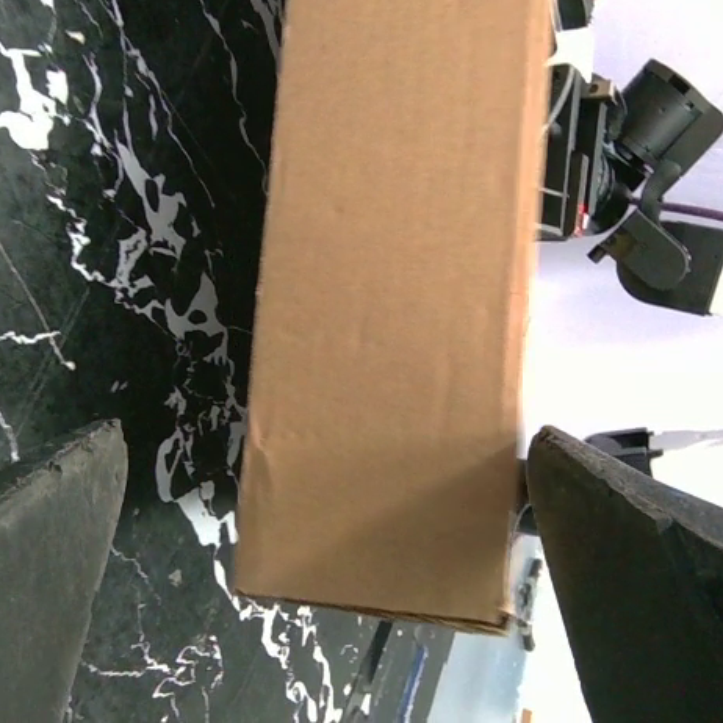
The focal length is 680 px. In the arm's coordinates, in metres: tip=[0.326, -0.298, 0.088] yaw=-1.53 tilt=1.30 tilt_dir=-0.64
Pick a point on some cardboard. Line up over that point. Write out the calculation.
Cardboard: at (377, 504)
Spot straight below the gripper: (317, 434)
Error right in the image ≈ 0.005 m
Error up in the image ≈ -0.016 m
Image right, in the arm's axes = (cos(yaw), sin(yaw)) = (cos(-1.53), sin(-1.53)) = (0.041, -0.999)
Image up, in the arm's axes = (-sin(yaw), cos(yaw)) = (0.999, 0.041)
Move = error right × image right + error up × image up = 0.005 × (0.041, -0.999) + (-0.016) × (0.999, 0.041) = (-0.016, -0.006) m
Goal = tip + move = (0.326, -0.298) + (-0.016, -0.006) = (0.310, -0.304) m
Distance to move = √((-0.016)² + (-0.006)²) = 0.017 m
Already lined up (within 0.02 m)? 0.017 < 0.02, so yes
